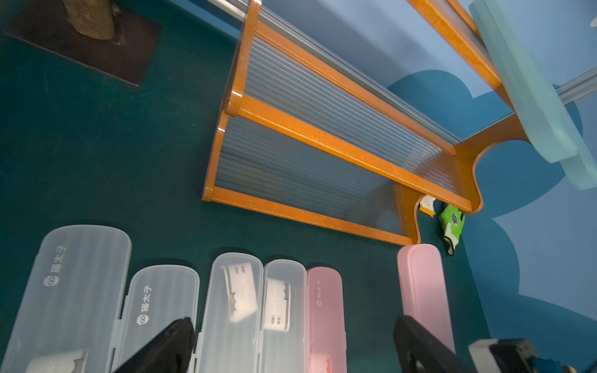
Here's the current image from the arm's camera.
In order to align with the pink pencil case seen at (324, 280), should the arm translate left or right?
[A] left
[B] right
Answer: [B]
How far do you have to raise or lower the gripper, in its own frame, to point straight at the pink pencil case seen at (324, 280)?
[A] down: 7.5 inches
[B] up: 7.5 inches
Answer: [A]
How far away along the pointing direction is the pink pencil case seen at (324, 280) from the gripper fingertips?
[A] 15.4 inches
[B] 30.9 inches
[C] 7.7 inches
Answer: [C]
